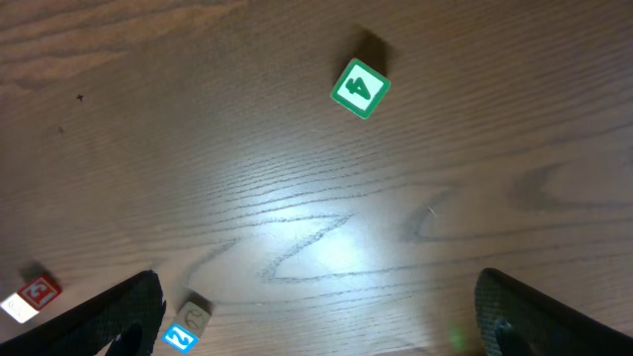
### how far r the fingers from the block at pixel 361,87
15.0 centimetres.

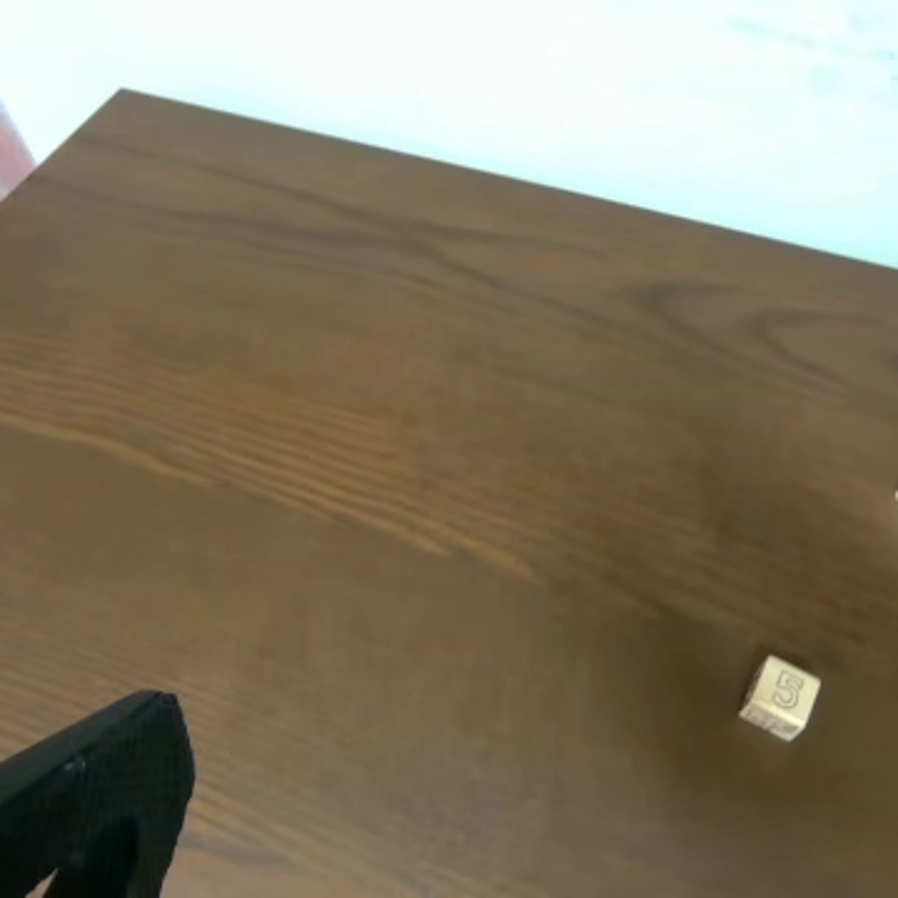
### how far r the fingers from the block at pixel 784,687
36.6 centimetres.

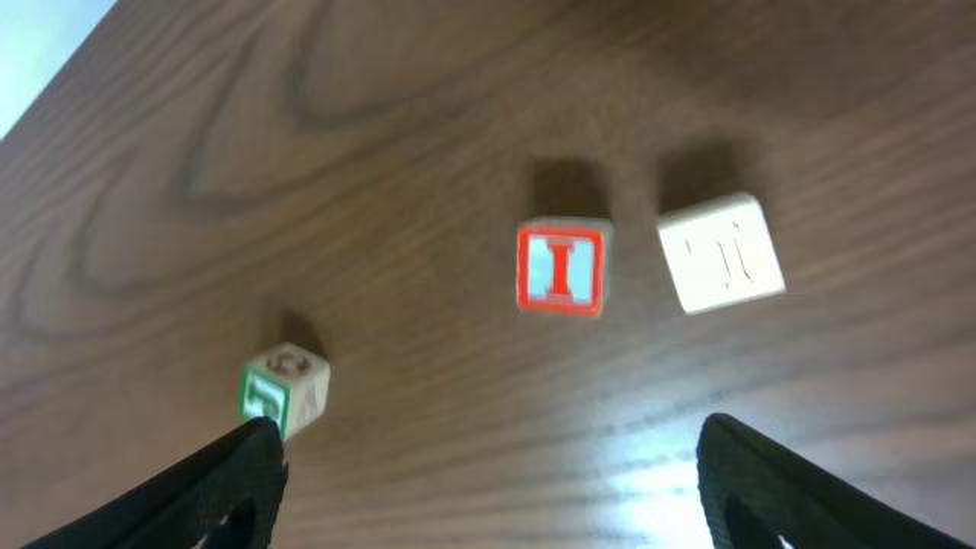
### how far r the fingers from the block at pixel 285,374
17.0 centimetres.

